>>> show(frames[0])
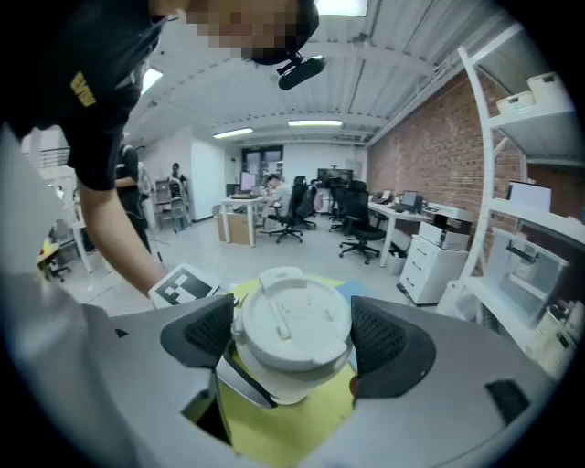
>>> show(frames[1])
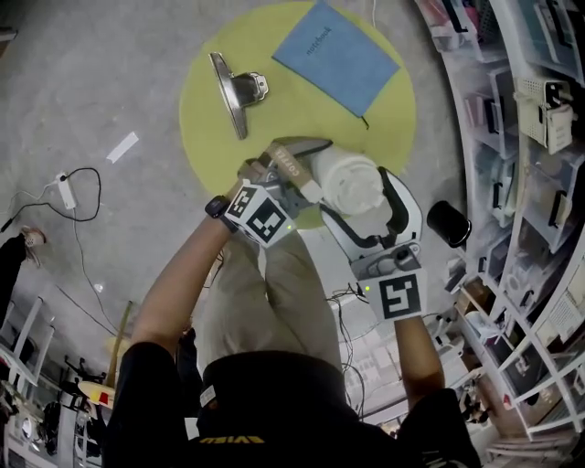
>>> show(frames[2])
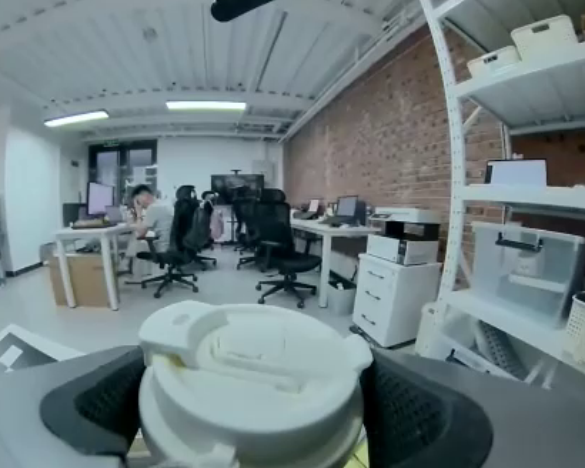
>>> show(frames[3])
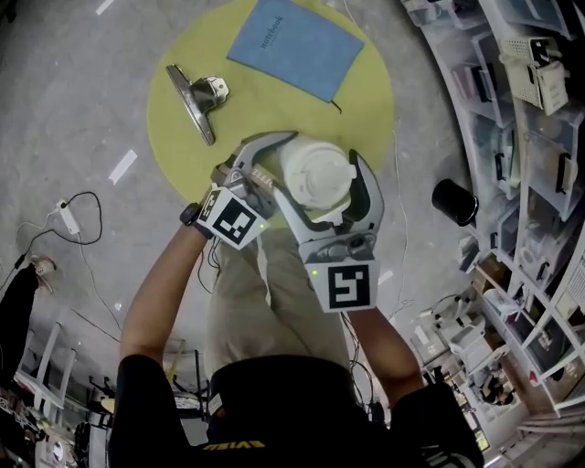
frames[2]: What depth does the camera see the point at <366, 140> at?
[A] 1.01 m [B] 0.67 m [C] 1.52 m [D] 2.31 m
[D]
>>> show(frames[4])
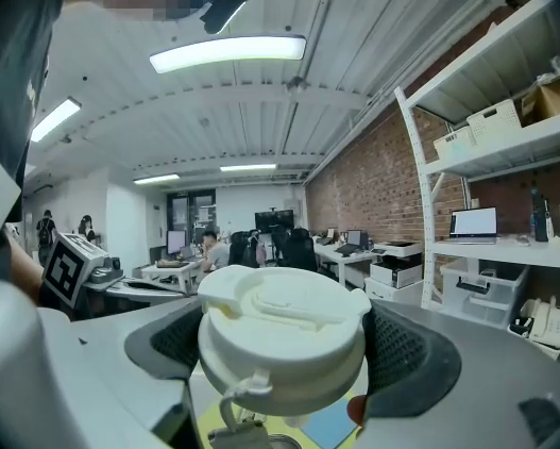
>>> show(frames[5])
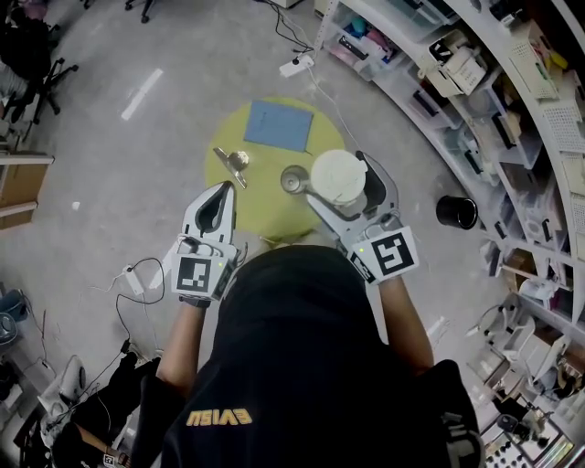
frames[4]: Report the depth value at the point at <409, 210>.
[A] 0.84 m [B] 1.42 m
[B]
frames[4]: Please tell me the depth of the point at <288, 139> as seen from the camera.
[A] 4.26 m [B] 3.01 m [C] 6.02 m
[B]
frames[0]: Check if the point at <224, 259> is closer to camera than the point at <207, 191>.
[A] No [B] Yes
[B]
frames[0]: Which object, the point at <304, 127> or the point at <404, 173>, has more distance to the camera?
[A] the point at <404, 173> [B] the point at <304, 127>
[B]
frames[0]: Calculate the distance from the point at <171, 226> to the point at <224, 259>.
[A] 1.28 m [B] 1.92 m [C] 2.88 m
[C]
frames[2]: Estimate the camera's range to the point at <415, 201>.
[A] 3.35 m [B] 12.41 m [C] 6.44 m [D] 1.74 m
[D]
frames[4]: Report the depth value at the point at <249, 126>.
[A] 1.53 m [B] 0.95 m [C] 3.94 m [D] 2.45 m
[D]
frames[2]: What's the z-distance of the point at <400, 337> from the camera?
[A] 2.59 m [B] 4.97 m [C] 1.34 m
[C]
